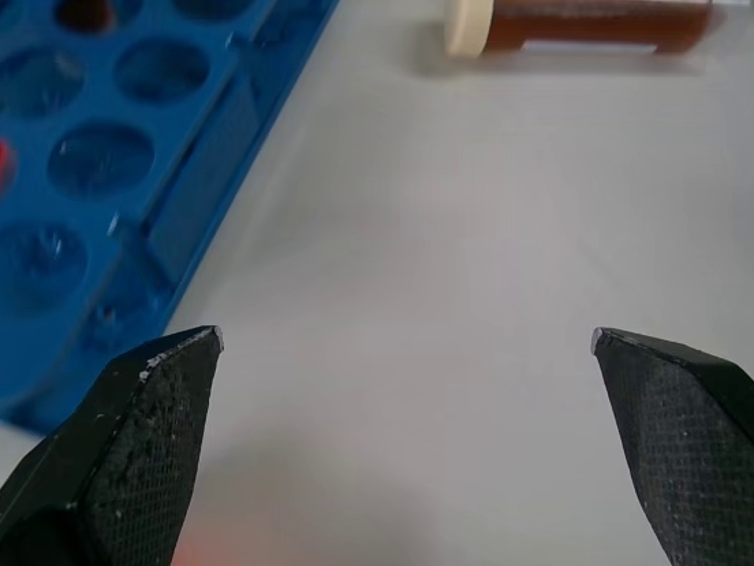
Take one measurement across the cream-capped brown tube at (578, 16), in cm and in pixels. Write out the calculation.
Real size ≈ 10.5 cm
Opposite edges: (448, 16), (712, 16)
Size in pixels = 712 − 448 = 264 px
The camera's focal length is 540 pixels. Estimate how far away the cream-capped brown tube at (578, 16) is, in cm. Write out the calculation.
Depth = focal length × real size ÷ size in pixels = 540 × 10.5 ÷ 264 = 21.5 cm
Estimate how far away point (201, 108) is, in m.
0.15
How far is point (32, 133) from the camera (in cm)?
14.3
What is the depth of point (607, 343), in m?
0.10
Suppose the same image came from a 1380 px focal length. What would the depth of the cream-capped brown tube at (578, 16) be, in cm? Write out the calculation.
Depth = focal length × real size ÷ size in pixels = 1380 × 10.5 ÷ 264 = 54.9 cm
